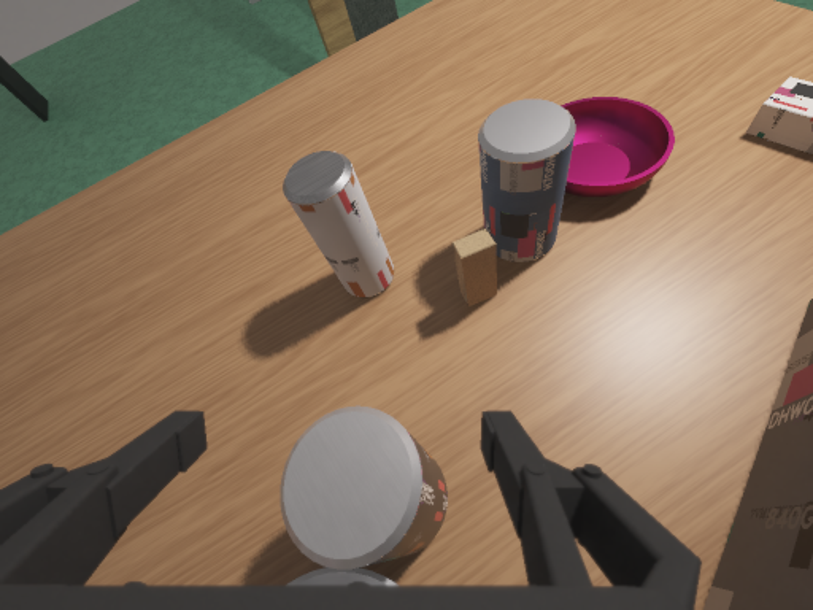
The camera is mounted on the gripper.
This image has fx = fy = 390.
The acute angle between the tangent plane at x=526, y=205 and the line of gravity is 0°.
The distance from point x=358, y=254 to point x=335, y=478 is 0.180 m.
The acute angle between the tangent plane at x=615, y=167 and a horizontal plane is 0°.
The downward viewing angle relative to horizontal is 57°.
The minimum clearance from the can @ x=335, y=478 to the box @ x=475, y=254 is 0.127 m.
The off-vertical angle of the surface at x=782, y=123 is 0°.
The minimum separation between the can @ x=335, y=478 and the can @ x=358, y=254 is 0.137 m.
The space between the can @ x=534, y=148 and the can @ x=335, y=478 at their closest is 0.182 m.
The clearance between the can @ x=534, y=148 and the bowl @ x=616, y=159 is 0.018 m.
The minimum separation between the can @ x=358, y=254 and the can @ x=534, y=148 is 0.092 m.
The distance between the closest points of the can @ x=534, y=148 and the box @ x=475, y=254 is 0.024 m.
